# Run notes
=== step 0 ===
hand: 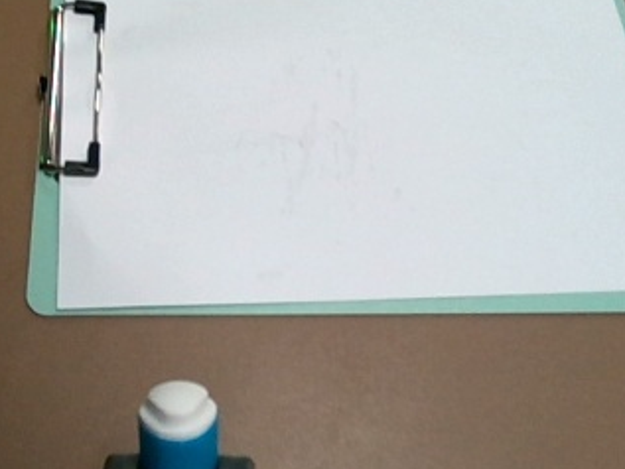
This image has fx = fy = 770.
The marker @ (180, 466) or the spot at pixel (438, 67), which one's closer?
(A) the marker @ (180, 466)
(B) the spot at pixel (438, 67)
(A) the marker @ (180, 466)
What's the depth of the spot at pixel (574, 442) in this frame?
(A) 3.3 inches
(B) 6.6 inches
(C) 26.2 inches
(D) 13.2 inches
(D) 13.2 inches
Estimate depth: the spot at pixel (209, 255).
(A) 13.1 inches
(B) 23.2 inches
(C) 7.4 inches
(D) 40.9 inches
(A) 13.1 inches
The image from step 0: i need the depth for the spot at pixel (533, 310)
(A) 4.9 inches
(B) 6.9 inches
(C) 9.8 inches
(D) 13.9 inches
(D) 13.9 inches
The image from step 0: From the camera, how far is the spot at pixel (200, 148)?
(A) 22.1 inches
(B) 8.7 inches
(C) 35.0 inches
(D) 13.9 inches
(D) 13.9 inches
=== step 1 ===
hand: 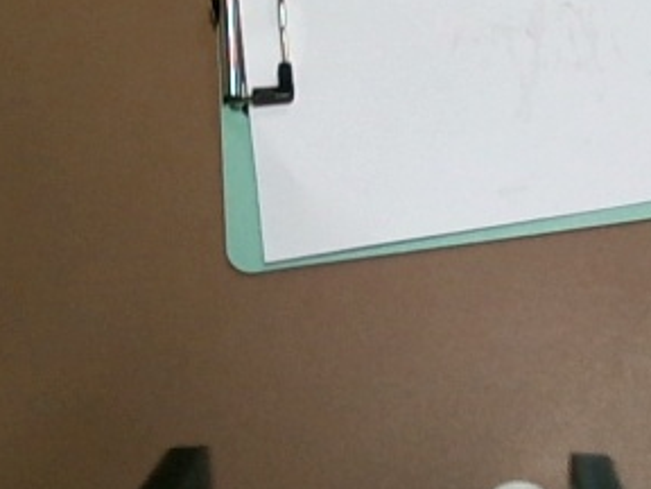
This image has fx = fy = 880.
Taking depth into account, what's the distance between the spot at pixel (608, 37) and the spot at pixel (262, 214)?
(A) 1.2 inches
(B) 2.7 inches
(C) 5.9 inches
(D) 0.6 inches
(C) 5.9 inches
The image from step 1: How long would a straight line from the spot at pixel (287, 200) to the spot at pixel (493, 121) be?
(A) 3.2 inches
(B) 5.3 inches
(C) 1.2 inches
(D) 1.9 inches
(A) 3.2 inches
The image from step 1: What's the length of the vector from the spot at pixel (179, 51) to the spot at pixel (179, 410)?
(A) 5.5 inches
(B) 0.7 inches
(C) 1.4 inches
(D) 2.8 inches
(A) 5.5 inches
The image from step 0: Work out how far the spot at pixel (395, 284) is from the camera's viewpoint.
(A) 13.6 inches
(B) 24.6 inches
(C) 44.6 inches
(A) 13.6 inches
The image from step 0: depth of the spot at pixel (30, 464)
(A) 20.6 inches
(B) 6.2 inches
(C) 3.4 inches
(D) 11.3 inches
(D) 11.3 inches
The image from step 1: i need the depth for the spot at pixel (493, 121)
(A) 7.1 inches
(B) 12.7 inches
(B) 12.7 inches
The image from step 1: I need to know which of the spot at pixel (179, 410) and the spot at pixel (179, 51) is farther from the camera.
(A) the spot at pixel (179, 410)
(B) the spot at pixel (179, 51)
(B) the spot at pixel (179, 51)
